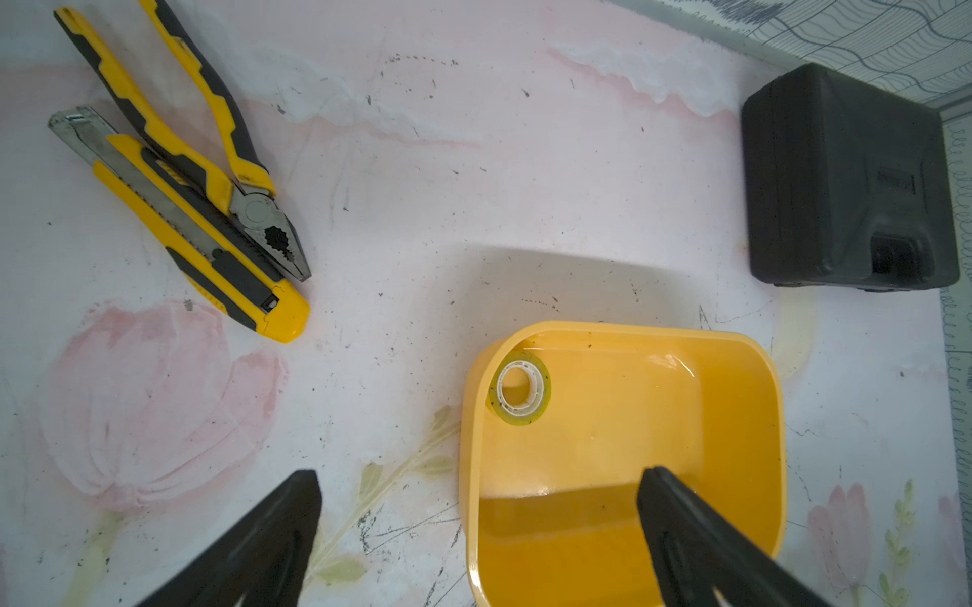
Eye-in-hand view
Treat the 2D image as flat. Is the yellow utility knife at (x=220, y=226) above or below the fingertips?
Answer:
above
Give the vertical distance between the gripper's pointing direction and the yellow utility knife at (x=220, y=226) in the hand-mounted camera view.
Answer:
3.4 centimetres up
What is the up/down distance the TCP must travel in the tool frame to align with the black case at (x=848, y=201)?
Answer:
2.1 centimetres up
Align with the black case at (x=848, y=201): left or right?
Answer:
right
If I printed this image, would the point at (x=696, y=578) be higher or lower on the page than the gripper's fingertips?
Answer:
lower
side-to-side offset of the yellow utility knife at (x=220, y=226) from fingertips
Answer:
14.6 centimetres left
